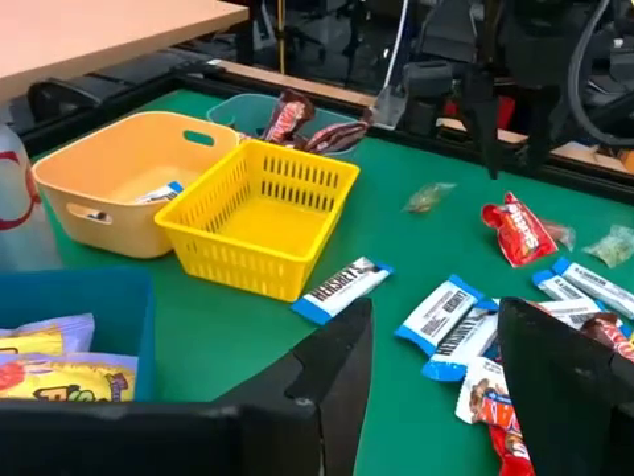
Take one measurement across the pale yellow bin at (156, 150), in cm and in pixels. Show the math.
Actual size ≈ 16.3 cm
Opposite edges: (62, 226), (239, 137)
Apparent size = √((239 - 62)² + (226 - 137)²) = 198 px
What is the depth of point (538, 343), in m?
0.079
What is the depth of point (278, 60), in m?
2.488
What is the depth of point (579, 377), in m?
0.065
